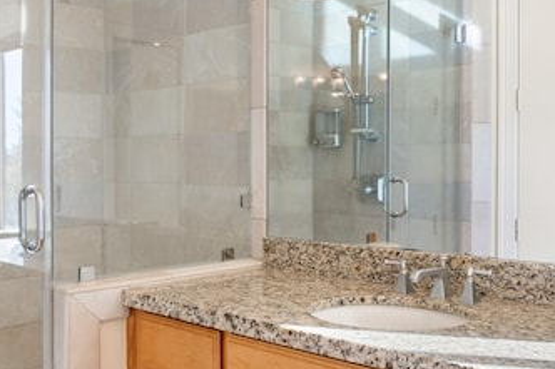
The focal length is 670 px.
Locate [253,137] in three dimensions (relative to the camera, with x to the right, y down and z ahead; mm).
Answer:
(-89, -173, 2481)

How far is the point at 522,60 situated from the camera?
1780 mm

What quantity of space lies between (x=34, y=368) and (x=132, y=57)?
1.10m

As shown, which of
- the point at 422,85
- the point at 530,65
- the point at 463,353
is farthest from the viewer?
the point at 422,85

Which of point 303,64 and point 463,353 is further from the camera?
point 303,64

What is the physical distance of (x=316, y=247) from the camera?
2260 millimetres

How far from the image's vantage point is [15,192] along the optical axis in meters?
2.20

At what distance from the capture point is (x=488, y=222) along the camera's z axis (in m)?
1.85

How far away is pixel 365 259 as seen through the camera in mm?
2120

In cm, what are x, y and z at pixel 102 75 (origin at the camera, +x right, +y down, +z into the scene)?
(-61, -38, 234)

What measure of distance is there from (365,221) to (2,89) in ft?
4.17

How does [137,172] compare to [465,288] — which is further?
[137,172]

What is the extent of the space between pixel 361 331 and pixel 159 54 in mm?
1394

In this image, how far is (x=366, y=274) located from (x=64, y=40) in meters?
1.26

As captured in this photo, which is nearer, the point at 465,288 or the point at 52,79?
the point at 465,288

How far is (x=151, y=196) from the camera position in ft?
7.82

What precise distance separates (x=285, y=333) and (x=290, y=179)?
3.20 ft

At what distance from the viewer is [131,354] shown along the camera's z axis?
197 centimetres

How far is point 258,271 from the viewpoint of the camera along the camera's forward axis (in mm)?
2350

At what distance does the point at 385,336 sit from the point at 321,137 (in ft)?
3.53

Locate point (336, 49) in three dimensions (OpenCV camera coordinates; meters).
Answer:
(0.21, -0.47, 2.32)

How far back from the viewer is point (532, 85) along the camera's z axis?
69.4 inches

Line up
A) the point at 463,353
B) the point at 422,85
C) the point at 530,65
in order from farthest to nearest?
1. the point at 422,85
2. the point at 530,65
3. the point at 463,353
